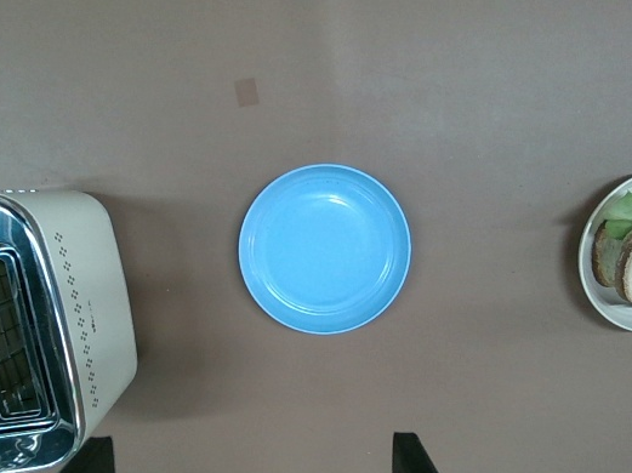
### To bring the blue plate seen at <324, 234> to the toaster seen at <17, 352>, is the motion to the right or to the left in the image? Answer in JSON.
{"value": "left"}

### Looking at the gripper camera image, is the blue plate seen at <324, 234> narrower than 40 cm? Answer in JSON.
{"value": true}

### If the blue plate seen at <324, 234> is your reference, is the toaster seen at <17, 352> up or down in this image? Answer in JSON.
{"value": "down"}

